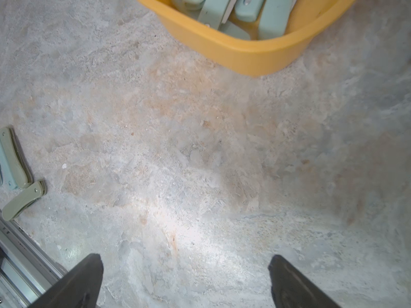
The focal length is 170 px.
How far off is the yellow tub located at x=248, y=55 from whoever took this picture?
4.5 inches

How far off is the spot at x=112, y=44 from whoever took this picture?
8.3 inches

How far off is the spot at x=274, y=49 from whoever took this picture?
4.1 inches

